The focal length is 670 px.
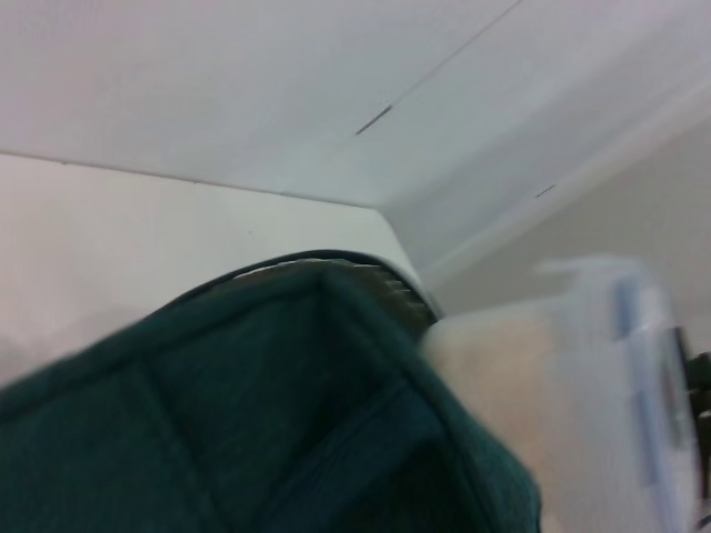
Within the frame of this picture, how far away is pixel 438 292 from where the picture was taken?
5.247 ft

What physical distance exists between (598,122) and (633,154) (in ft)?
1.25

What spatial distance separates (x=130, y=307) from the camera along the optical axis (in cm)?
45.1

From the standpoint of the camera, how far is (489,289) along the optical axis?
1557 mm

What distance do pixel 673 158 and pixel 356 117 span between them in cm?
101.9

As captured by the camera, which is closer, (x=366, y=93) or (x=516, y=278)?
(x=366, y=93)

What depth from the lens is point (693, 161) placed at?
137.8 cm

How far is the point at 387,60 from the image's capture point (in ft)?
1.79

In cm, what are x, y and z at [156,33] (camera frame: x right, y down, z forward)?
(-11.1, -13.7, 39.6)

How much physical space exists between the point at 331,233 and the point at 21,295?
16.16 inches

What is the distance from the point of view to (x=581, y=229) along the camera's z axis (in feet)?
4.82

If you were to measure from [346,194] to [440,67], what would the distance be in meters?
0.23

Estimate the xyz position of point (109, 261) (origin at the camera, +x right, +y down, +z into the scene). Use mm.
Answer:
(-161, -5, 458)

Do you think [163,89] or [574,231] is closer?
[163,89]

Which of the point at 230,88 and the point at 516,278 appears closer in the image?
the point at 230,88

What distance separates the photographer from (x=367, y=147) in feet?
2.28

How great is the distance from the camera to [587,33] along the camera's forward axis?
68.7cm

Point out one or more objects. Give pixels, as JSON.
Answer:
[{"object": "lunch box", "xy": [578, 389]}]
